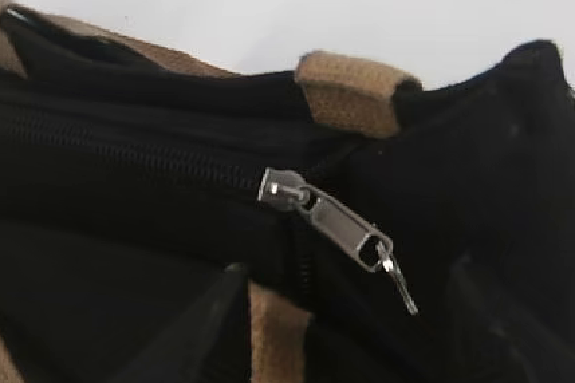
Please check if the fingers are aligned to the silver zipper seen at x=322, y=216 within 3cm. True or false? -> true
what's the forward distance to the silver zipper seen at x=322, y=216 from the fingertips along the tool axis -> 20mm
